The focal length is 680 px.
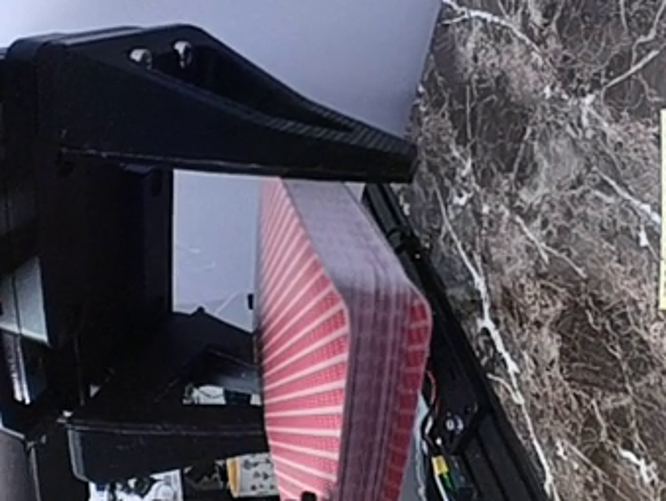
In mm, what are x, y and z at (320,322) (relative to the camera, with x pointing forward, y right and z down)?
(108, -2, 12)

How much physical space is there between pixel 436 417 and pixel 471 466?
0.173 ft

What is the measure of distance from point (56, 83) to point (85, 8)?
0.46 meters

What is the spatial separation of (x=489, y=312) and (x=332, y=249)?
37.6 centimetres

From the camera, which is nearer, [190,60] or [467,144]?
[190,60]

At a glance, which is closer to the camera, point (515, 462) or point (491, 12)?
point (515, 462)

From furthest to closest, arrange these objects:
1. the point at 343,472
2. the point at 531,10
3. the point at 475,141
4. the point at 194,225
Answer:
1. the point at 194,225
2. the point at 475,141
3. the point at 531,10
4. the point at 343,472

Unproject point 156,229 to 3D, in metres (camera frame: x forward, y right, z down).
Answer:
(0.193, -0.051, -0.006)

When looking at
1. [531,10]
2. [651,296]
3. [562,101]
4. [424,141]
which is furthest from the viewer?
[424,141]

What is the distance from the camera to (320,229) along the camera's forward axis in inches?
4.49

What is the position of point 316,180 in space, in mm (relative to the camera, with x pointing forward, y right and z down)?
(137, -3, -14)

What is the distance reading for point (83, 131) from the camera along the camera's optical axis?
12.7 cm

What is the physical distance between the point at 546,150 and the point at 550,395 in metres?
0.15

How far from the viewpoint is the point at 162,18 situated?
0.54m

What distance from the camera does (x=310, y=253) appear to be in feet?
0.36

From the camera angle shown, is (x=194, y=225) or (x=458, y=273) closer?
(x=458, y=273)

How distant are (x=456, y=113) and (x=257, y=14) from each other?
0.634ft

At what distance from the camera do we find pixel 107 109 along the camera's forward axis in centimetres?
12.7

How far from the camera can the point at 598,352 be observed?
0.35m

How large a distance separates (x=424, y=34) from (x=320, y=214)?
52.0 centimetres

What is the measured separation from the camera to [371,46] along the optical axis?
0.59 meters

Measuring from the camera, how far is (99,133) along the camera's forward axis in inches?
5.03

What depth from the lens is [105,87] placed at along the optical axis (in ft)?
0.41
